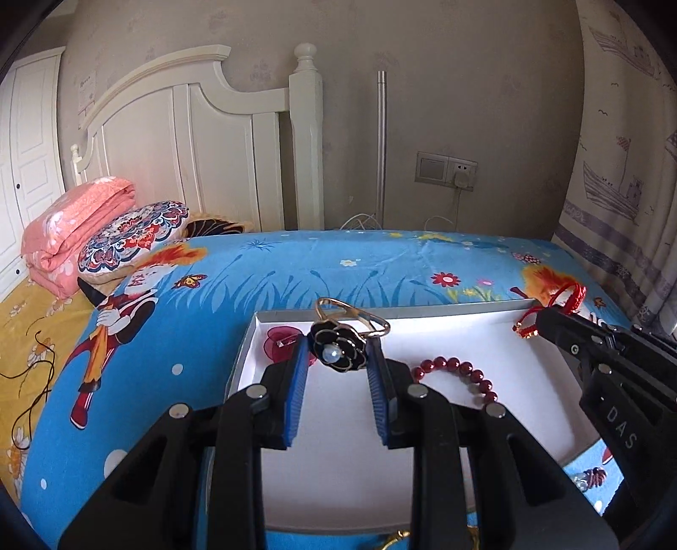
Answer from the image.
depth reading for the blue bedsheet located at (254, 271) - 321 mm
depth reading for the spot at (383, 173) - 604 mm
depth reading for the white box located at (444, 334) - 221 mm
depth reading for the spot at (363, 241) - 384 mm
depth reading for the spot at (461, 140) - 580 mm
depth reading for the spot at (391, 408) - 73 mm
range the white box located at (444, 334) to the blue bedsheet located at (254, 271) - 235 mm
